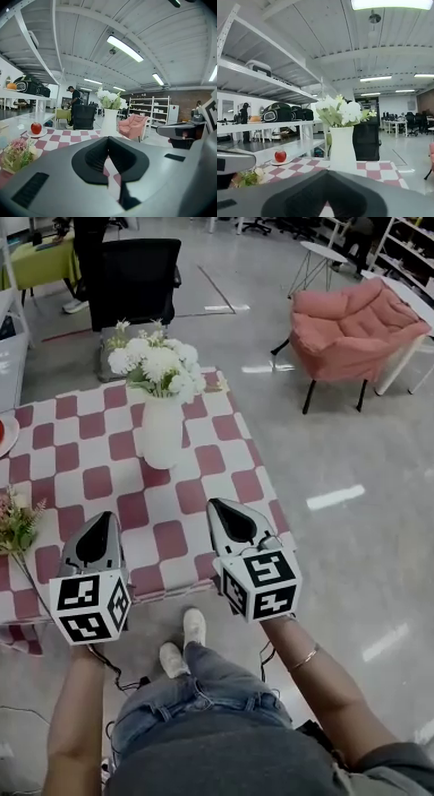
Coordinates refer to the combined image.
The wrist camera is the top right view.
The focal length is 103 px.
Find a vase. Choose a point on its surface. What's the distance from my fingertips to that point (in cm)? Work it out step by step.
Where the fingertips would meet: pixel (322, 169), depth ~ 10.7 cm
Vase: pixel (342, 148), depth ~ 30.1 cm
Forward = object depth - fingertip depth = 30.1 - 10.7 = 19.4 cm
Right of the fingertips ~ 4.6 cm
Down from the fingertips ~ 3.0 cm
Straight-line distance = sqrt(forward**2 + right**2 + down**2) = sqrt(19.4**2 + 4.6**2 + 3.0**2) = 20.2 cm
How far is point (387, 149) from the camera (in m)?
2.920
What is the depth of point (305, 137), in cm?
241.9
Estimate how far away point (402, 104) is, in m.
4.919
